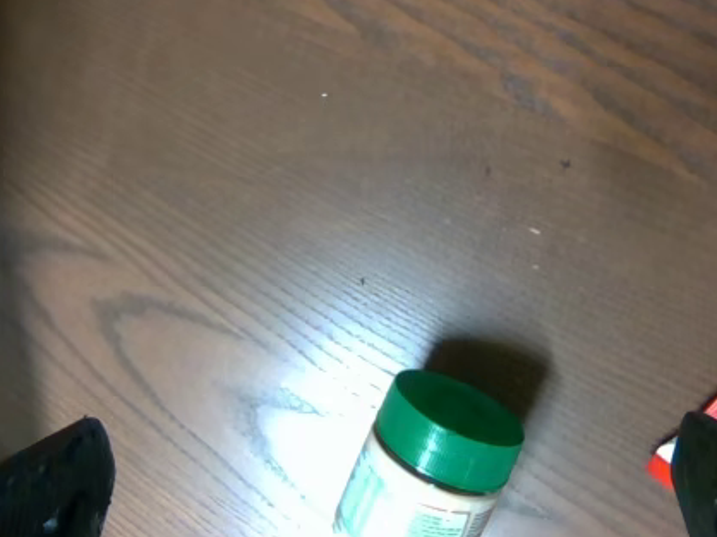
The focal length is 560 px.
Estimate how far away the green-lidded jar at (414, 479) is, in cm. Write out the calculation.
True span: about 6.1 cm
Endpoints: (361, 456), (489, 513)
Span in the image = sqrt((489 - 361)^2 + (513 - 456)^2) = 140 px
Depth = focal length * true span / span in the image = 560 * 6.1 / 140 = 24.4 cm
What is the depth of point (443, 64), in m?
0.287
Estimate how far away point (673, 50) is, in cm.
25.6
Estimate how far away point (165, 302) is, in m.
0.344
